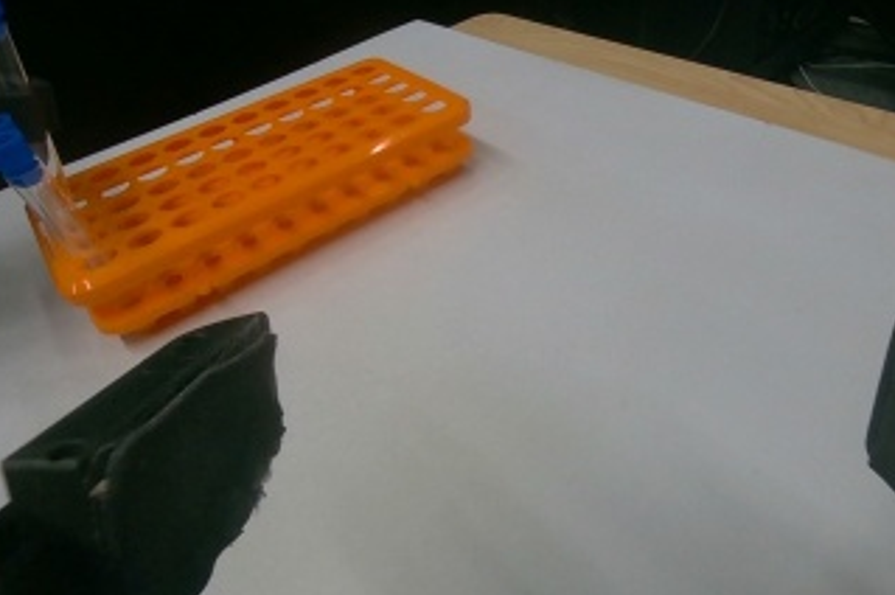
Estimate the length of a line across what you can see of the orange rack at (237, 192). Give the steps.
True span ≈ 23.5 cm
Edge pixels: (54, 274), (468, 108)
Span in the image = √((468 − 54)² + (274 − 108)²) = 446 px
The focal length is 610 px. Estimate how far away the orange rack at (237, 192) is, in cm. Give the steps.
Distance = focal length × true span ÷ span in the image = 610 × 23.5 ÷ 446 = 32.1 cm
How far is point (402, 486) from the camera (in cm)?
24.2
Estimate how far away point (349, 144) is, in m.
0.36
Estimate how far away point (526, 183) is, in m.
0.39
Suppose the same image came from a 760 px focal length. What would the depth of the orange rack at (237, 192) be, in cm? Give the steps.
Distance = focal length × true span ÷ span in the image = 760 × 23.5 ÷ 446 = 40.0 cm
